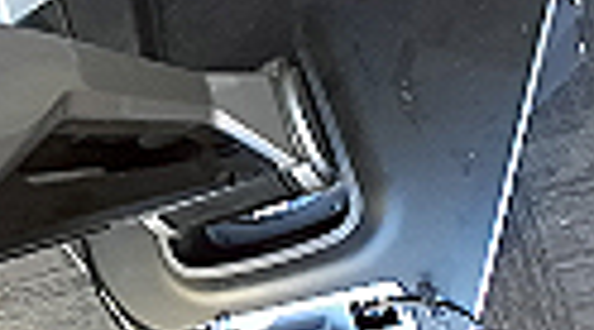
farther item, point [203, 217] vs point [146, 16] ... point [146, 16]
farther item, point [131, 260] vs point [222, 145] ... point [131, 260]
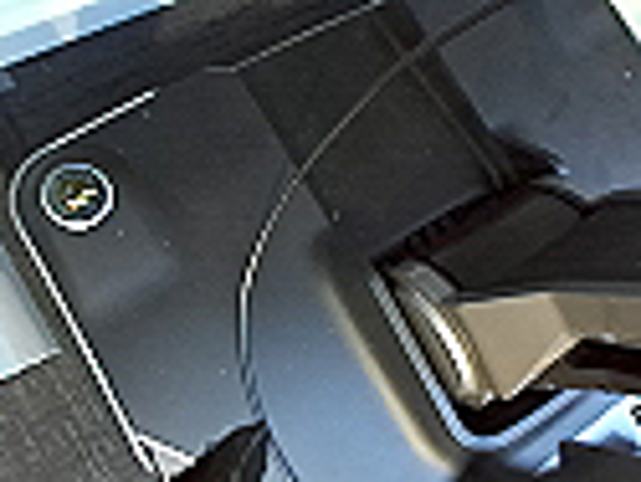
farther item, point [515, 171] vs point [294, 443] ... point [515, 171]
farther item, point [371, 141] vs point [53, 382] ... point [53, 382]
